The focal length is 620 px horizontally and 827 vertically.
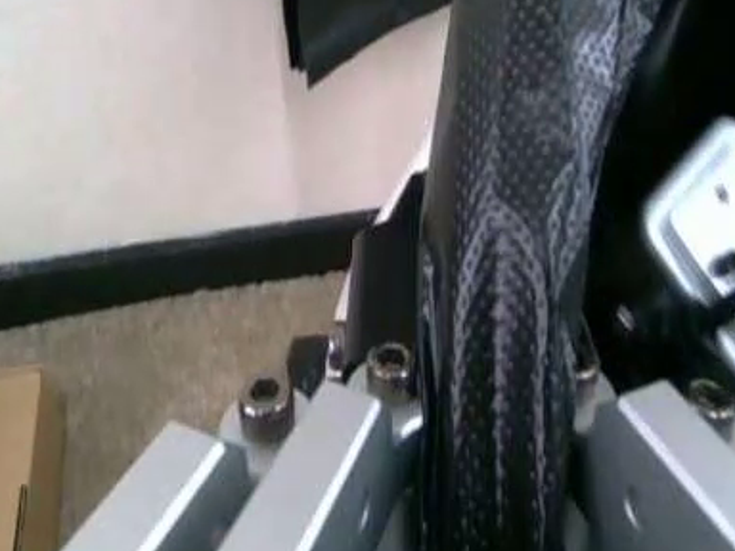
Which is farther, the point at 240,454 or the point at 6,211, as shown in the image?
the point at 6,211

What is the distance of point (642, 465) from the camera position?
7.9cm

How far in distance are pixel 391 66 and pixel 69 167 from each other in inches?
9.62

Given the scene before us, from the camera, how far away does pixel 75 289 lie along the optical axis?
20.37 inches

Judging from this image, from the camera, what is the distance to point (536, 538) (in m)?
0.09

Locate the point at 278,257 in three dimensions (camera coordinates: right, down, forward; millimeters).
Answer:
(-78, -13, 554)

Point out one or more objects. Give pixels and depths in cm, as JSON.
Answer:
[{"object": "garbage bag", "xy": [517, 132], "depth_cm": 8.5}]

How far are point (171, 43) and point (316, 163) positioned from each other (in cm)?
14.0

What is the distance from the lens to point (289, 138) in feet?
1.60

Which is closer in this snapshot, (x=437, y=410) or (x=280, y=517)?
(x=280, y=517)

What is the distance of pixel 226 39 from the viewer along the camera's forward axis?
42.6 cm

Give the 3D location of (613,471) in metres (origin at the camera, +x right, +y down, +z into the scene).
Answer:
(0.034, 0.020, 0.085)

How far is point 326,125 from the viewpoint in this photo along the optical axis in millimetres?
491

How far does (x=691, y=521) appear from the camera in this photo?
0.07 meters

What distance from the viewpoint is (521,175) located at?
8.5cm

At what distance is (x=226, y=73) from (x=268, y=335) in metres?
0.18

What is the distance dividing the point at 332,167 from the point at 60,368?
25.0cm

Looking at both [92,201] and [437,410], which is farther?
[92,201]
